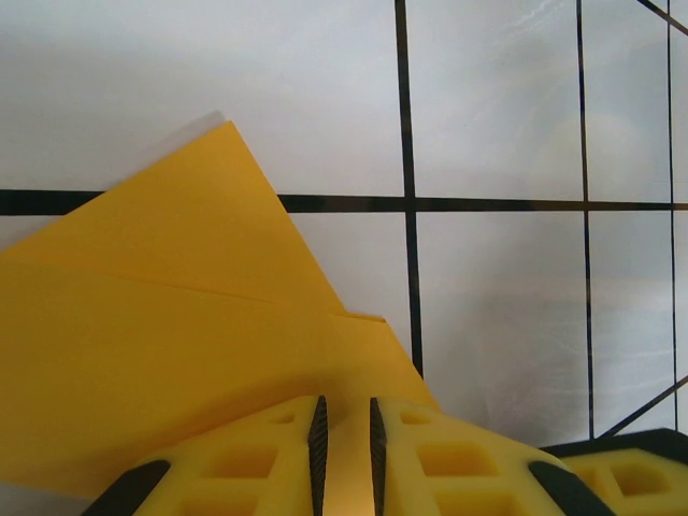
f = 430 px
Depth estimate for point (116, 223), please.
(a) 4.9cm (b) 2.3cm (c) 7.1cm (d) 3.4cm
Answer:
(c)
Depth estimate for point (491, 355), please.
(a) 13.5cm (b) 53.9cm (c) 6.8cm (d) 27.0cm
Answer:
(a)
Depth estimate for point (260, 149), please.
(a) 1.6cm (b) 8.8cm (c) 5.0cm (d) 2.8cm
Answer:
(b)
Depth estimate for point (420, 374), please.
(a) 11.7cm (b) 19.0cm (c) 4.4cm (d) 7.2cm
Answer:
(a)
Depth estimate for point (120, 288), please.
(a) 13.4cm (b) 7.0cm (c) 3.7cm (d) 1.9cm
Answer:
(b)
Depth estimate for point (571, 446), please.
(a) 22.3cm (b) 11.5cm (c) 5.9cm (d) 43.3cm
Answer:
(b)
